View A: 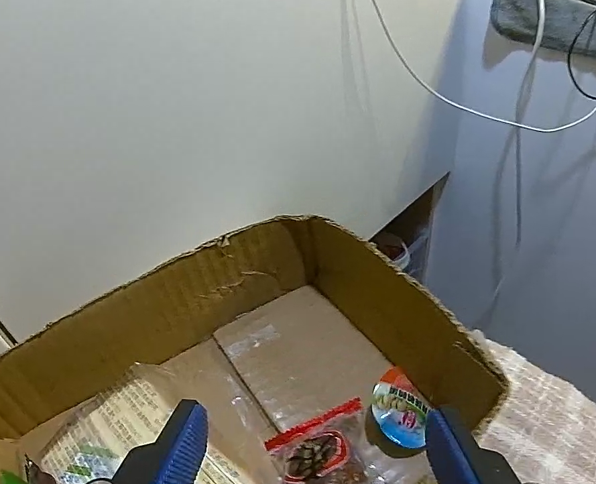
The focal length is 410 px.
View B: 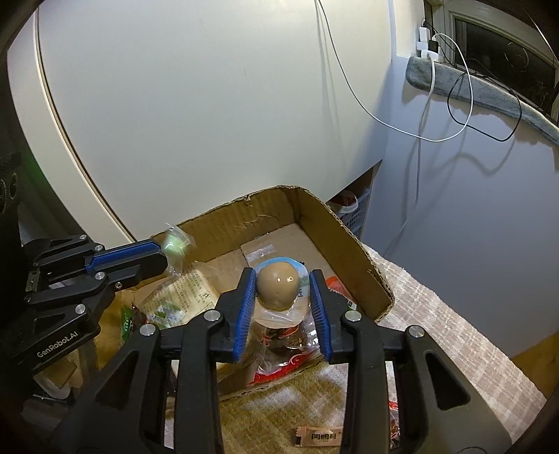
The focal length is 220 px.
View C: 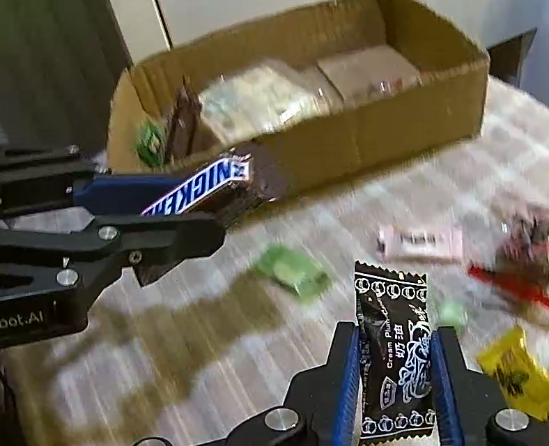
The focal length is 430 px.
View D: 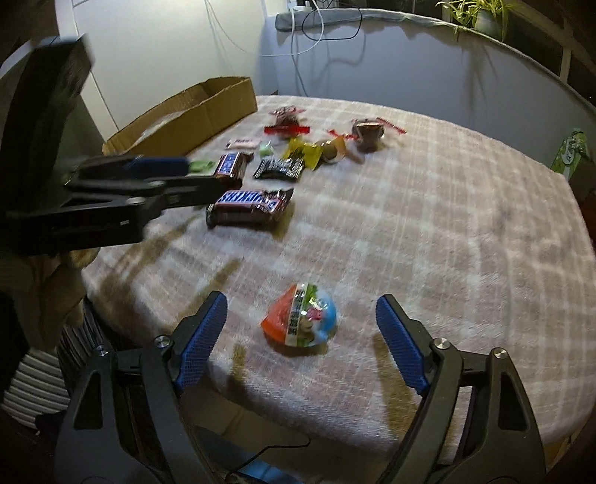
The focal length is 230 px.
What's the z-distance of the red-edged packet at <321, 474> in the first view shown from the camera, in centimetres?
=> approximately 14.2 cm
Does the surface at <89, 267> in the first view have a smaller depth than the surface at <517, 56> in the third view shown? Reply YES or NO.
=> YES
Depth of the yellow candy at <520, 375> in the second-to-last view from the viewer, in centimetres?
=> approximately 16.2 cm
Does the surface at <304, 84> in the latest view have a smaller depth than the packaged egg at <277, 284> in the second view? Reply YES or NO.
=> NO
